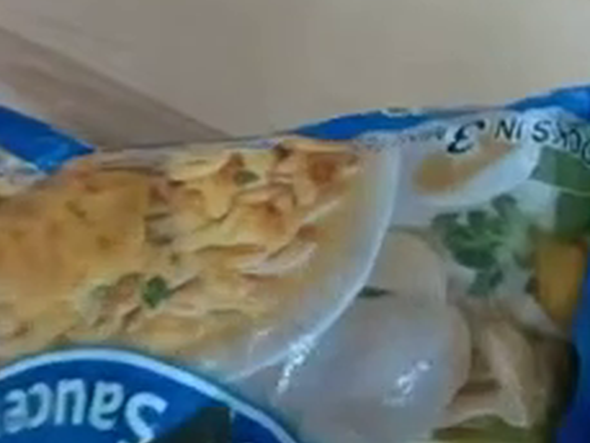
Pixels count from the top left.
Find how much deeper the spot at column 65, row 369 is than the spot at column 315, row 428 in this image. In cm, please. Answer in a sentence.
The difference in camera distance, the spot at column 65, row 369 minus the spot at column 315, row 428, is 2.6 cm.
distance from camera to the packet located at column 271, row 341? In cm, please. Answer in a sentence.
In this image, the depth of the packet located at column 271, row 341 is roughly 10.7 cm.
Now determine: the spot at column 310, row 34 or the spot at column 42, row 263, which is farther from the camera? Answer in a sentence.
Comparing the spot at column 310, row 34 with the spot at column 42, row 263, the object at greater depth is the spot at column 310, row 34.
Estimate the distance between the camera and the spot at column 55, row 377. In cm, please. Answer in a sentence.
The photo places the spot at column 55, row 377 at a depth of 12.8 cm.
How far is the spot at column 256, row 413 from me, looking through this camera? In cm, please. Answer in a sentence.
Relative to the camera, the spot at column 256, row 413 sits at a depth of 10.5 cm.
What's the distance from my viewpoint to the spot at column 441, row 431? In cm, please. Answer in a sentence.
The camera is separated from the spot at column 441, row 431 by 9.5 cm.
How far would I have to move to get from the packet located at column 271, row 341 to the spot at column 315, row 428 in a straight line? In cm, please. Answer in a sentence.
Measured point to point, the packet located at column 271, row 341 and the spot at column 315, row 428 are 1.3 cm apart.
